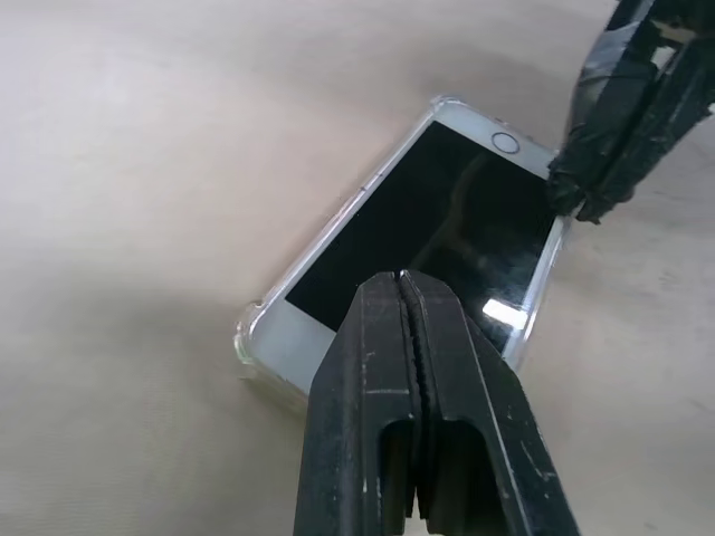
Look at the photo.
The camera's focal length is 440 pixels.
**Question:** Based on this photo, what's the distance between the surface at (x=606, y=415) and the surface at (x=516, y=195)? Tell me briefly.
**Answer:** Close to 6.7 cm.

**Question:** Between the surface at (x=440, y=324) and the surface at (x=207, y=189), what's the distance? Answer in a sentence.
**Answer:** It's about 8.0 cm.

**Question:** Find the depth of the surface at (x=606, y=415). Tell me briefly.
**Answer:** Close to 10.8 cm.

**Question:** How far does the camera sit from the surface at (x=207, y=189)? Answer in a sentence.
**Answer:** The surface at (x=207, y=189) sits about 12.0 cm away.

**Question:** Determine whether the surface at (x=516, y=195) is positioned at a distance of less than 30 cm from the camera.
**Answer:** yes

